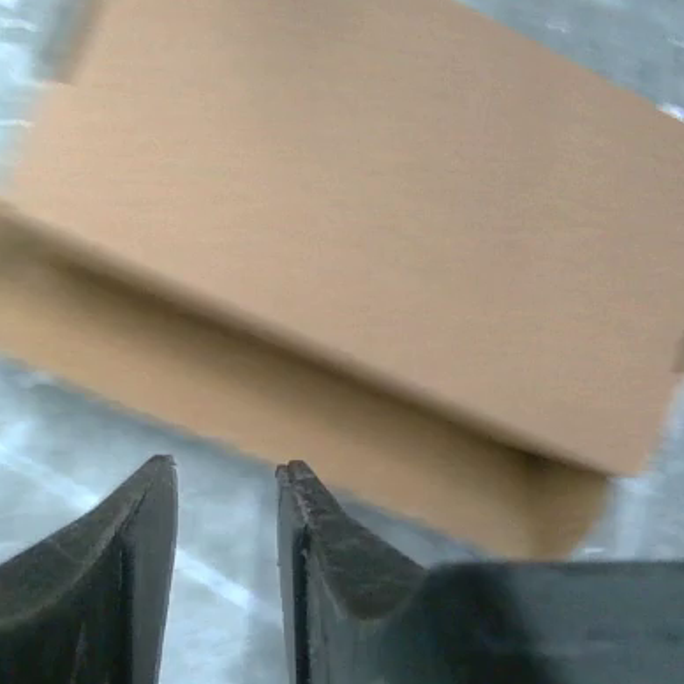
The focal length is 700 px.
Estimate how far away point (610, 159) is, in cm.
17.4
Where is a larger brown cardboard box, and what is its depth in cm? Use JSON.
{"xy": [323, 221], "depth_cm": 16.6}
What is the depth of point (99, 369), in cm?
20.1
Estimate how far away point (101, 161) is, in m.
0.158
